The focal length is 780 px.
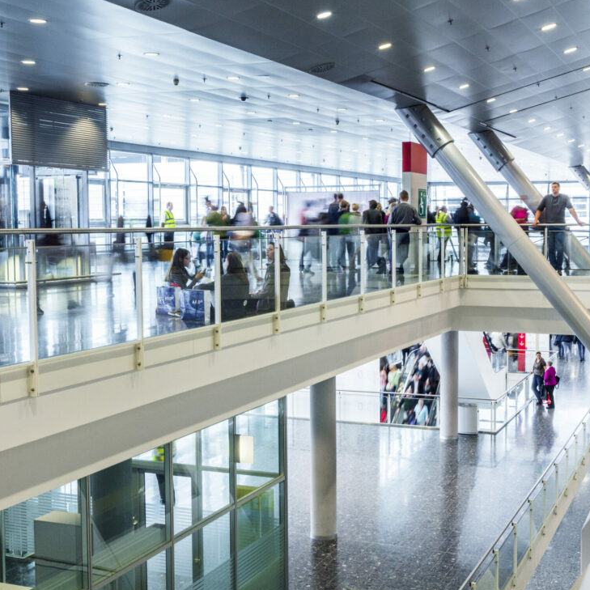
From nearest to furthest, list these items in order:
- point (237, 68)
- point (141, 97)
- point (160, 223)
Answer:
point (237, 68)
point (141, 97)
point (160, 223)

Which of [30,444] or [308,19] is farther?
[308,19]

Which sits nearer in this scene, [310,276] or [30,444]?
[30,444]

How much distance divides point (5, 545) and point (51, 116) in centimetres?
1134

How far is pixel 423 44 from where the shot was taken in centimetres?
1189

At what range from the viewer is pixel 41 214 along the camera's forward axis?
53.3 feet

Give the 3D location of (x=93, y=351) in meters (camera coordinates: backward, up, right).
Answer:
(-6.05, -0.44, -1.56)

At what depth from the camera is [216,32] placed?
33.1 feet

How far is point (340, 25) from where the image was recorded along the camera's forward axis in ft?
34.1

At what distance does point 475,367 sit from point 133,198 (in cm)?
1294

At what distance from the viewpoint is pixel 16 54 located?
12.2m

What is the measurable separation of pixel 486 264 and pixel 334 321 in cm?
714

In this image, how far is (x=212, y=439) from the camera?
387 inches

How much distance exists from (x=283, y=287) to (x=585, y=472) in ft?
37.9

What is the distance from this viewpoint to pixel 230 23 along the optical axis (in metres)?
9.74

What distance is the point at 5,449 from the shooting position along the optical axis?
17.4ft

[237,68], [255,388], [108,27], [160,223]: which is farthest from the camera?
[160,223]

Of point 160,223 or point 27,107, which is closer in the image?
point 27,107

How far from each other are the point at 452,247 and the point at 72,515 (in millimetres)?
10113

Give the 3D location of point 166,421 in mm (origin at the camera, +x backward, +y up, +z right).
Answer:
(-7117, -1152, -1174)

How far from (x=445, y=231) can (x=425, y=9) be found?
581cm

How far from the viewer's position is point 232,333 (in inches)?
311

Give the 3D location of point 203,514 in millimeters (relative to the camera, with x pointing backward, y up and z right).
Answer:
(-9548, -2683, -1119)
